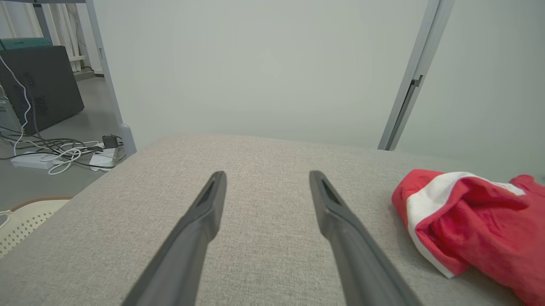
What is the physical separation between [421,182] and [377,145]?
0.558m

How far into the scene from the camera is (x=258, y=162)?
0.362 meters

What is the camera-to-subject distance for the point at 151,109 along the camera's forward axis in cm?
75.2

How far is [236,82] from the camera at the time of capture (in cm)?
67.8

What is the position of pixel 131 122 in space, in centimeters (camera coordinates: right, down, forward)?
(-54.4, -15.9, 79.0)

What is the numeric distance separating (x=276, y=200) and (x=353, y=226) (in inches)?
8.18

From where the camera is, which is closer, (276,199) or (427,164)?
(276,199)

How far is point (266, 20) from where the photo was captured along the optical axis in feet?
1.915

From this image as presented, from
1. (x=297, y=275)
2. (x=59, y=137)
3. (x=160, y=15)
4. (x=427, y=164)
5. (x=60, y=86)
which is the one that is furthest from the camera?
(x=60, y=86)

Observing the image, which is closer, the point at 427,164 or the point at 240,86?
the point at 427,164

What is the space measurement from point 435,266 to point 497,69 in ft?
2.456

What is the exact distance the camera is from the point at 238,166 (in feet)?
1.137

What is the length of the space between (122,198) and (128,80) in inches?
24.35

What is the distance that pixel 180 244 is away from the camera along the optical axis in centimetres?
6.6

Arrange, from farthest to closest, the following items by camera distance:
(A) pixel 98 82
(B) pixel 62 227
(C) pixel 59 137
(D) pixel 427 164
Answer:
(A) pixel 98 82
(C) pixel 59 137
(D) pixel 427 164
(B) pixel 62 227

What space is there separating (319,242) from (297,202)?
6.3 cm

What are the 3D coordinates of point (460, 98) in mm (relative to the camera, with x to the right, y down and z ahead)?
(601, -210, 641)

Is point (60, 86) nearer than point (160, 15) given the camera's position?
No

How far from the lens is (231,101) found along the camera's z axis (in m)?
0.712

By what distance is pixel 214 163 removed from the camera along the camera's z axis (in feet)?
1.157

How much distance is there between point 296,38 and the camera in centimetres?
60.2

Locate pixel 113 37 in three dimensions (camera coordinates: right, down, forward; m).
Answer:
(-0.504, -0.403, 0.633)

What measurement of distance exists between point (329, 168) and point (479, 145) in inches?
28.76
